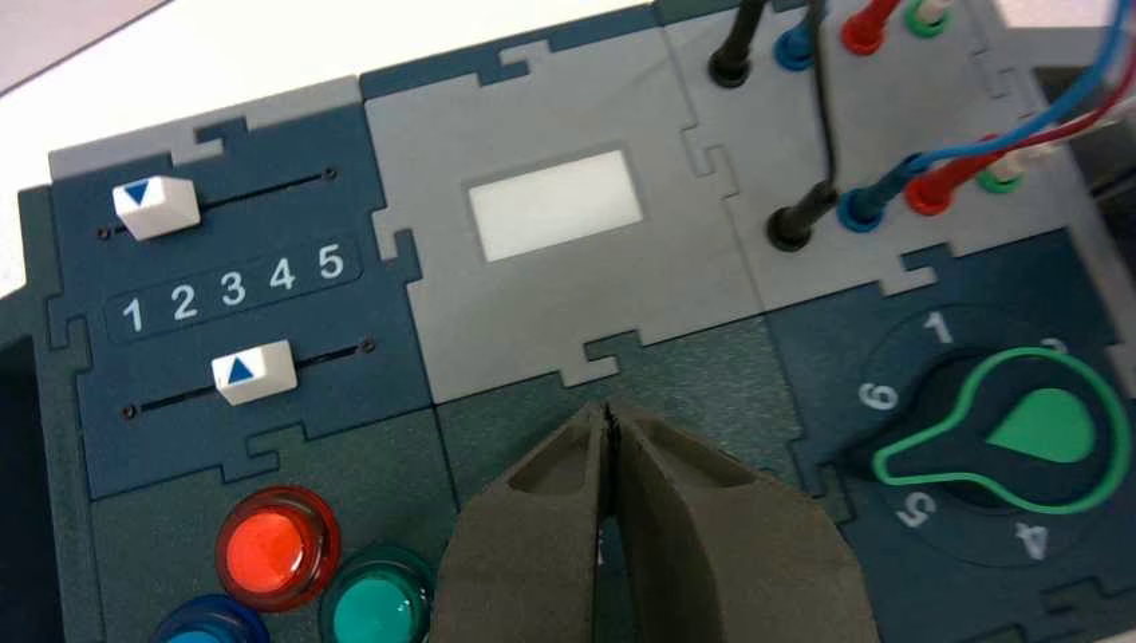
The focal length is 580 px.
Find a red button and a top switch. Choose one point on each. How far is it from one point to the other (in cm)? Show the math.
Red button: pixel (277, 541), depth ≈ 15.0 cm
Top switch: pixel (156, 201), depth ≈ 16.1 cm
Offset across the image ≈ 9.9 cm
Depth offset = 16.1 - 15.0 = 1.1 cm
Total distance = √(offset across the image² + depth offset²) = √(9.9² + 1.1²) = 10.0 cm
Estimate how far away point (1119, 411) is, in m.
0.144
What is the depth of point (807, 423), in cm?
16.4
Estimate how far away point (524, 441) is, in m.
0.163
